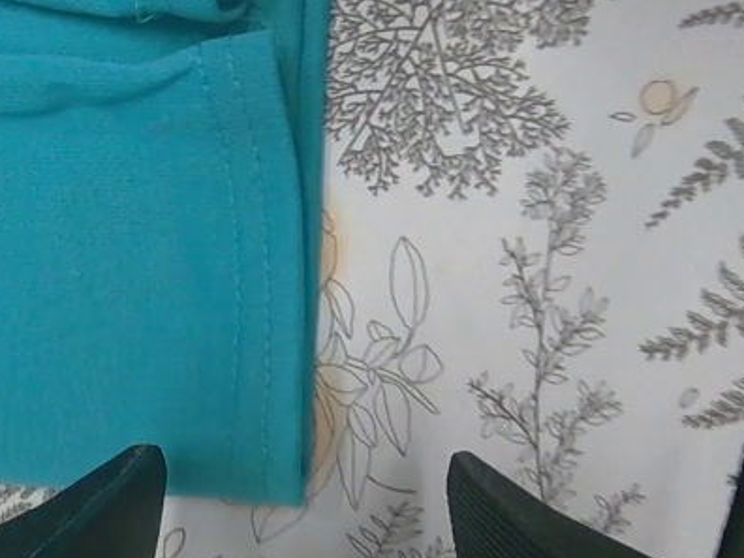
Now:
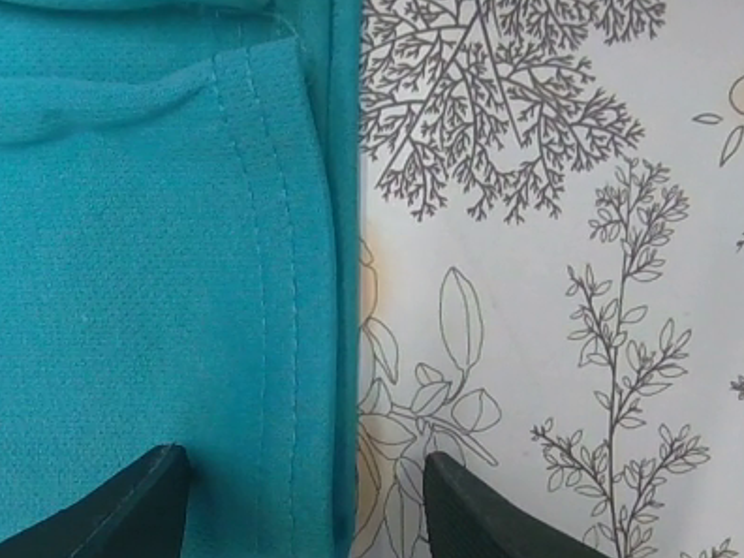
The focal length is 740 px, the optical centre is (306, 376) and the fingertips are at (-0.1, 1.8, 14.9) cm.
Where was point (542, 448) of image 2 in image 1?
[477, 399]
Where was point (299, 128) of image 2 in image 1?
[272, 108]
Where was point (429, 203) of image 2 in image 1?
[383, 180]
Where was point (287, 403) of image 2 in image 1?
[254, 351]
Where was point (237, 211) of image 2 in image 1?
[216, 180]
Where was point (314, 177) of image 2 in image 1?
[285, 154]
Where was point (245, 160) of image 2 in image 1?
[224, 135]
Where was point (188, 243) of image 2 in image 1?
[170, 208]
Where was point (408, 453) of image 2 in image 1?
[360, 401]
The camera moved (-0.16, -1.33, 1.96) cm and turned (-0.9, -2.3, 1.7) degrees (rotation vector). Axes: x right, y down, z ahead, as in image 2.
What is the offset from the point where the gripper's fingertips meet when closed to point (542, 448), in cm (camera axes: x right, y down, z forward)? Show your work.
Match in image 1: (477, 399)
Lens distortion: small
With the camera's turn undone = (477, 399) rotated by (0.9, 2.3, -1.7) degrees = (509, 382)
Shift in y = 382 - 448 = -66 px
Pixels from centre = 382 - 376 = 6 px
Depth = (focal length × move down - pixels from centre × move ahead) / shift = (740 × (-1.33) - 6 × 1.96) / (-66) = (-984.2 - 11.76) / (-66) = -995.96 / (-66) = 15.1 cm
Right of the camera = (x - centre x) × depth / focal length = (542 - 306) × 15.1 / 740 = 4.8 cm
Down from the camera = (y - centre y) × depth / focal length = (448 - 376) × 15.1 / 740 = 1.5 cm
Offset = (right, down, depth) - fingertips = (4.8, 1.5, 15.1) - (-0.1, 1.8, 14.9) = (4.9, -0.3, 0.2) cm
Between the fingers? maybe
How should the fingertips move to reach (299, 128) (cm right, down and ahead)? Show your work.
Match in image 1: (272, 108)
Lens distortion: small
With the camera's turn undone = (272, 108) rotated by (0.9, 2.3, -1.7) degrees = (293, 96)
Shift in y = 96 - 128 = -32 px
Pixels from centre = 96 - 376 = -280 px
Depth = (focal length × move down - pixels from centre × move ahead) / shift = (740 × (-1.33) - (-280) × 1.96) / (-32) = (-984.2 - (-548.8)) / (-32) = -435.4 / (-32) = 13.6 cm
Right of the camera = (x - centre x) × depth / focal length = (299 - 306) × 13.6 / 740 = -0.1 cm
Down from the camera = (y - centre y) × depth / focal length = (128 - 376) × 13.6 / 740 = -4.6 cm
Offset = (right, down, depth) - fingertips = (-0.1, -4.6, 13.6) - (-0.1, 1.8, 14.9) = (0.0, -6.4, -1.3) cm
Between the fingers? no
